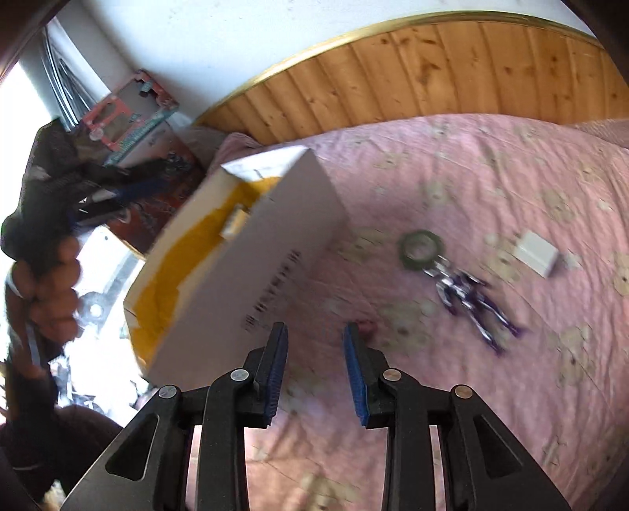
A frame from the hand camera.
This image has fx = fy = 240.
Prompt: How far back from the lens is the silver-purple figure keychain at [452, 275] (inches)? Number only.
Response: 8.4

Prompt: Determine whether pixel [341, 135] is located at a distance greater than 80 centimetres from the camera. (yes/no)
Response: no

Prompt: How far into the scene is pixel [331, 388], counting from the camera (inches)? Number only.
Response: 8.2

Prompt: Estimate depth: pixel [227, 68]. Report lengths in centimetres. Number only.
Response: 49.2

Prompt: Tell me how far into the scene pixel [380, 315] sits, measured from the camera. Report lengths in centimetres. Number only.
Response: 23.0

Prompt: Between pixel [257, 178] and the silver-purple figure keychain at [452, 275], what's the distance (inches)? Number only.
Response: 12.5

